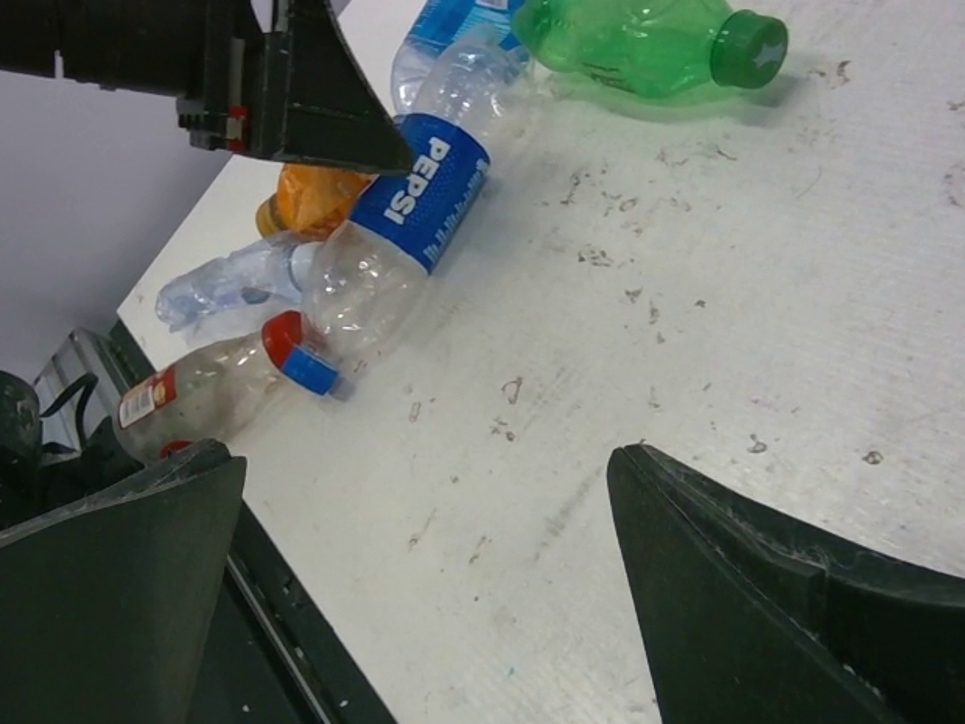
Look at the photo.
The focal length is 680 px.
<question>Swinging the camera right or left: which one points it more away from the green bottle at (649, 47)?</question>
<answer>left</answer>
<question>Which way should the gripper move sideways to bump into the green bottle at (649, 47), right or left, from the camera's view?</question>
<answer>right</answer>
